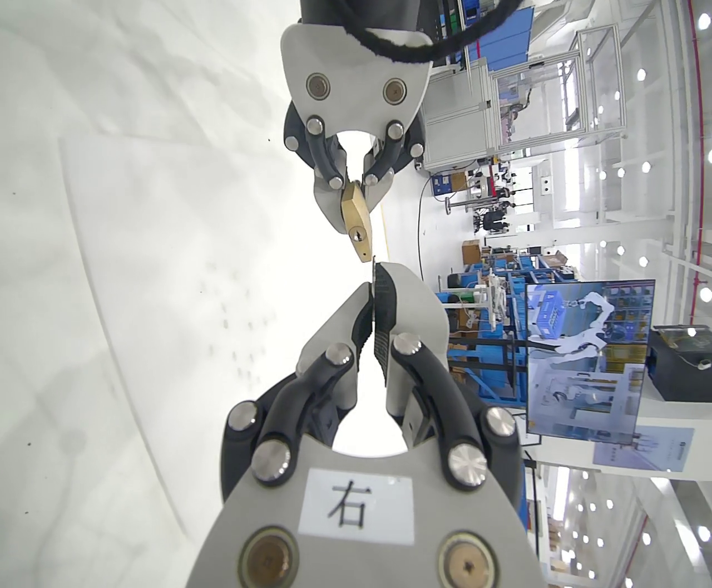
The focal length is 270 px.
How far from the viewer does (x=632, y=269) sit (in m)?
5.24

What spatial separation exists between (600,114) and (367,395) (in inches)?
138.92

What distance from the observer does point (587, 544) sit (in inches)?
231.54

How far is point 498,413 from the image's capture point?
7.2cm

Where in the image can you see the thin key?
[373,278]

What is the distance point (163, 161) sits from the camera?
0.18 metres

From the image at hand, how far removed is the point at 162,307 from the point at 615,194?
7.79 m

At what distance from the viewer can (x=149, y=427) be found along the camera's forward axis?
172mm

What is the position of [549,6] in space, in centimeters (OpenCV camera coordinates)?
(389.6, -565.4, 477.0)

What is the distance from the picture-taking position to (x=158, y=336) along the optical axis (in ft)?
0.59

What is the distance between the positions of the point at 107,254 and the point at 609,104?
147.59 inches

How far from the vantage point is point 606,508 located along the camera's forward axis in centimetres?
542.1

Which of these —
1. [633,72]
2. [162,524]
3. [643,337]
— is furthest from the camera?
[633,72]

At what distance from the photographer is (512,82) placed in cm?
264.8

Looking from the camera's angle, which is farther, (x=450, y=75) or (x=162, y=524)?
(x=450, y=75)

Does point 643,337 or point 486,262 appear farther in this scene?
point 486,262

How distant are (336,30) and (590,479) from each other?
8.68 metres

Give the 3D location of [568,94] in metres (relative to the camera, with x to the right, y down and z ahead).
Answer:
(2.162, -1.949, 2.550)
